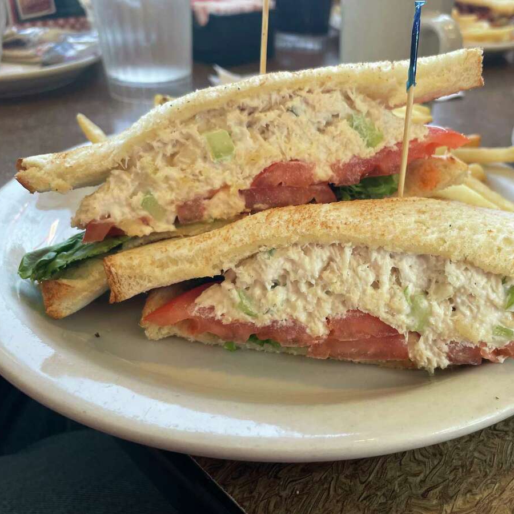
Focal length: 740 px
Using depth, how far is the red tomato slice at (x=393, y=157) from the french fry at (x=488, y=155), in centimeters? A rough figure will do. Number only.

7

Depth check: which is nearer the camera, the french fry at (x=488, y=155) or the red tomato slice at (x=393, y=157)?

red tomato slice

